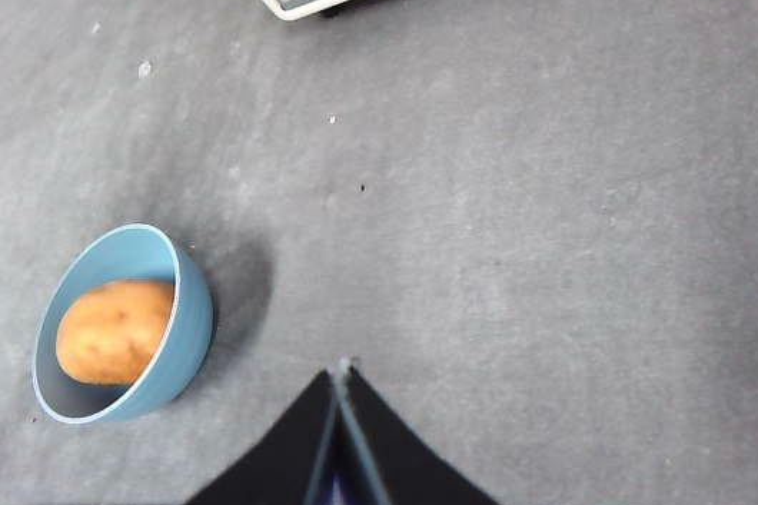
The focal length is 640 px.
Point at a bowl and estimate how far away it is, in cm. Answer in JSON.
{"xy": [188, 328], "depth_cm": 35.2}
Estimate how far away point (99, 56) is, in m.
0.624
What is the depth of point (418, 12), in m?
0.412
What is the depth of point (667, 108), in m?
0.298
